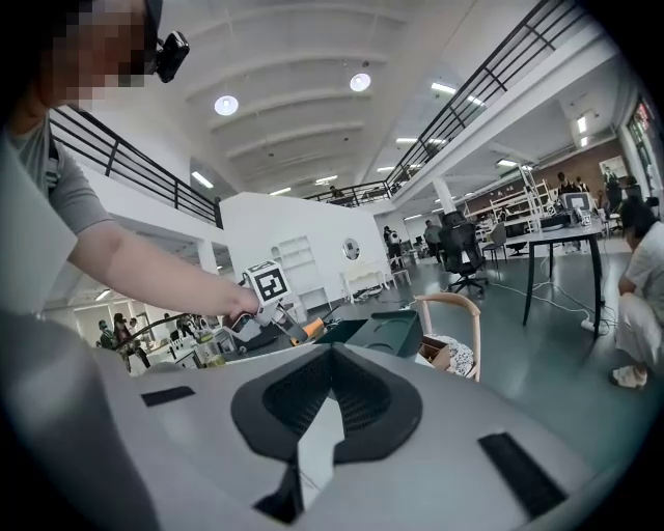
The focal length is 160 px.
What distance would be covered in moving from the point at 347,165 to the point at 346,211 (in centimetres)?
504.7

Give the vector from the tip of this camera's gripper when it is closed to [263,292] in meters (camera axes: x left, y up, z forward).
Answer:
(0.124, 0.005, 0.172)

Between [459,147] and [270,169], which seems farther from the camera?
[270,169]

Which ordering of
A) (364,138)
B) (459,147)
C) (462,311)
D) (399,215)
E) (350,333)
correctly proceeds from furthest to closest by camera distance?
1. (399,215)
2. (364,138)
3. (459,147)
4. (462,311)
5. (350,333)

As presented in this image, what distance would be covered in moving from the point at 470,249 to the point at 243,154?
23.436ft

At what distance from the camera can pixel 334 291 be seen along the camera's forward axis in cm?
373.6

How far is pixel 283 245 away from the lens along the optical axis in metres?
3.561

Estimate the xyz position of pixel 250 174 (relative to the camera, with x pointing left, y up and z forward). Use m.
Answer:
(3.558, 4.040, 5.757)

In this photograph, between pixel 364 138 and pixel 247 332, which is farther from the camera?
pixel 364 138

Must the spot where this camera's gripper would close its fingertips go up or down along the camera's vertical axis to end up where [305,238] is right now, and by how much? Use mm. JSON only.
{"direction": "up", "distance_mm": 757}

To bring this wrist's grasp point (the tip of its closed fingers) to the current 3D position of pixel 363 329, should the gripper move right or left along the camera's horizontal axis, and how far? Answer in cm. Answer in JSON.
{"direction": "right", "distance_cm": 8.2}

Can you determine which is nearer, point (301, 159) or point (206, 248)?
point (206, 248)

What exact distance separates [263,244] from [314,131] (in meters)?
4.649

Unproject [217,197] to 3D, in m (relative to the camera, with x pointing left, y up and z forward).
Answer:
(3.305, 2.016, 3.678)

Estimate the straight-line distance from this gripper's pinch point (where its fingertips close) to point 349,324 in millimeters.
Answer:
410

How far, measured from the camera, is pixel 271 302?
28.4 cm

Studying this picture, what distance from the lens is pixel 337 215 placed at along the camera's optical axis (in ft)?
12.415

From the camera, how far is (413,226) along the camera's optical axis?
286.36 inches

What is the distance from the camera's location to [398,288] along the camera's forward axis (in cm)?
332.4

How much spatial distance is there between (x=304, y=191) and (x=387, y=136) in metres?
4.943

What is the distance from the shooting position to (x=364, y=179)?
732.1 centimetres

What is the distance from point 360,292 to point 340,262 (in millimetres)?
864

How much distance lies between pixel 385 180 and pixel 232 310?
6715 mm

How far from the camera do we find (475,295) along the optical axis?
1677 millimetres

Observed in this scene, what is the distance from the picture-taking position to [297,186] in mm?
7609

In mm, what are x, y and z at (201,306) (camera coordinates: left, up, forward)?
(251, -74, 244)

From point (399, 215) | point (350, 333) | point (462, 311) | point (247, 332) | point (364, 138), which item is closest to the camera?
point (247, 332)
